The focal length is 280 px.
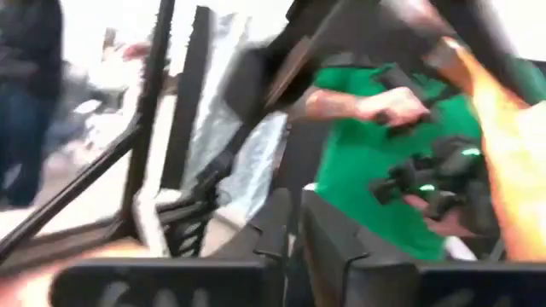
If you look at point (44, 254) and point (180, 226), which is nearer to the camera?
point (44, 254)

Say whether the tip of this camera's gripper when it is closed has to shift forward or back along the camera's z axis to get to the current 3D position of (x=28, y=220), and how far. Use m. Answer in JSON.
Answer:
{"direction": "forward", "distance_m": 0.312}

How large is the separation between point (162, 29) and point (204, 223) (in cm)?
50.6

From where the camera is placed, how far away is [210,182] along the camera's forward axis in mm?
757

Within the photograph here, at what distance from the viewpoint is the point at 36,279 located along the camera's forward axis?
1.420 ft

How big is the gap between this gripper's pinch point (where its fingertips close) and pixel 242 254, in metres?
0.05

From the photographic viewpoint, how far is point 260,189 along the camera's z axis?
252.9 centimetres

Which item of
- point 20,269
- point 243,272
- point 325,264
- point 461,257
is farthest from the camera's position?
point 461,257

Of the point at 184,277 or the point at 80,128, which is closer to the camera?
the point at 184,277

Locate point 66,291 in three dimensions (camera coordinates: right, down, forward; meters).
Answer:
(-0.027, 0.017, 0.035)

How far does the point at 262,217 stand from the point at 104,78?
11.543ft

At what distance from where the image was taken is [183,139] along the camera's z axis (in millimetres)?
2445

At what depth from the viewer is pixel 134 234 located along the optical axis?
57.8 cm

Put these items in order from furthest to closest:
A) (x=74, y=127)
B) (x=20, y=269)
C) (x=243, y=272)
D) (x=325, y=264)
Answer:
(x=74, y=127) > (x=20, y=269) > (x=325, y=264) > (x=243, y=272)

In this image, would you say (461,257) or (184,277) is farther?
(461,257)

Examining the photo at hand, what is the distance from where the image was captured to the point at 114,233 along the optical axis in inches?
21.91

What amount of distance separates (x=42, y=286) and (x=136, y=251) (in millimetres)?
155

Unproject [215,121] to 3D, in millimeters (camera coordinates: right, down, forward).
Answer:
(-544, -317, 2529)

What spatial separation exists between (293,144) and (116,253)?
1.85 meters

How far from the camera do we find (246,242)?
6.4 cm

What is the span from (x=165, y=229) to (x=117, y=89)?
3048 mm

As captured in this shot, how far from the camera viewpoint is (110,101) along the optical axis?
308.0 cm

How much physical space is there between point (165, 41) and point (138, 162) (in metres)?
0.23

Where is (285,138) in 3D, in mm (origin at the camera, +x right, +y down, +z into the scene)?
(88, -150, 2349)

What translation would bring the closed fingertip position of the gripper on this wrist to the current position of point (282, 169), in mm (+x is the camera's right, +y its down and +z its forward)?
(56, 92, 2246)

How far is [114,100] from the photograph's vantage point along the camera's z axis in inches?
123.26

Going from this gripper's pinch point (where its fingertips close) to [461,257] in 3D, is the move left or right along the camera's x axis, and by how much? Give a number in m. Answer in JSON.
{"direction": "right", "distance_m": 0.726}
